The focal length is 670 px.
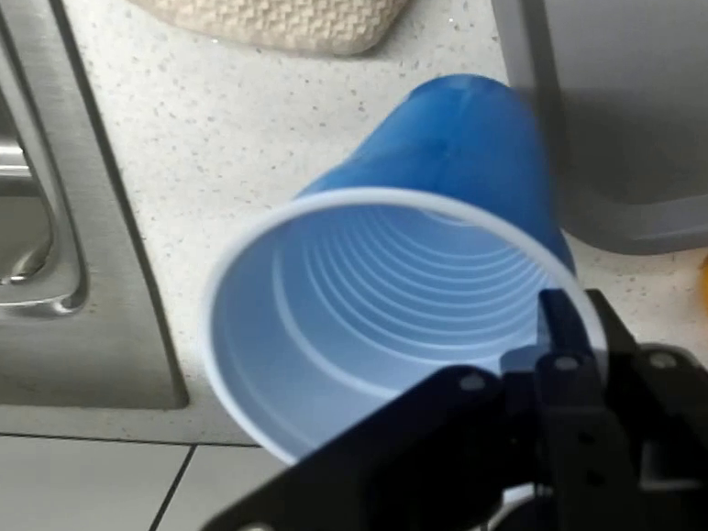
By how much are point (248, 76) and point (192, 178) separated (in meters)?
0.07

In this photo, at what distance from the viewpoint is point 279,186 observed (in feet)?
1.16

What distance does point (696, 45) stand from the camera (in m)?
0.27

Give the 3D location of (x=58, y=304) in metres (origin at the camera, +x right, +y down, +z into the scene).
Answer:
(-0.174, 0.023, 0.430)

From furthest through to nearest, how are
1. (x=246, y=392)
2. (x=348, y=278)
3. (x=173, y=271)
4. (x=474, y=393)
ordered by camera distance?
(x=173, y=271)
(x=348, y=278)
(x=246, y=392)
(x=474, y=393)

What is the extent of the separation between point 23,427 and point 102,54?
29.9cm

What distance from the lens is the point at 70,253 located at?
411 millimetres

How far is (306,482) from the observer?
0.10 meters

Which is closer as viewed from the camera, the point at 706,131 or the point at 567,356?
the point at 567,356

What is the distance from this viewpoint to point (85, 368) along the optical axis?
46.1 cm

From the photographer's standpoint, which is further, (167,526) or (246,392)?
(167,526)

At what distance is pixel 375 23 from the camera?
267 mm

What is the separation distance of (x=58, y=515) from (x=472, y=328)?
363mm

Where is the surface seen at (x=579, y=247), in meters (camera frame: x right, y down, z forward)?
(0.118, -0.010, 0.339)

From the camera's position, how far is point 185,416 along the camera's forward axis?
47.4cm

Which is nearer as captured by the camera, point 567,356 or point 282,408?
point 567,356

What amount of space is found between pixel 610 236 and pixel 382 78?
0.435 ft

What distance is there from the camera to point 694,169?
0.980ft

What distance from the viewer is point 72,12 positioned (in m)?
0.32

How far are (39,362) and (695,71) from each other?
424 millimetres

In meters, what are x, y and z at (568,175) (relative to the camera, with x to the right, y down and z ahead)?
(0.102, -0.043, 0.309)

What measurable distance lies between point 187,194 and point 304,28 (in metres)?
0.14

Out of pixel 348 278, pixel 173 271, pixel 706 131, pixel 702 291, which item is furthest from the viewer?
pixel 173 271
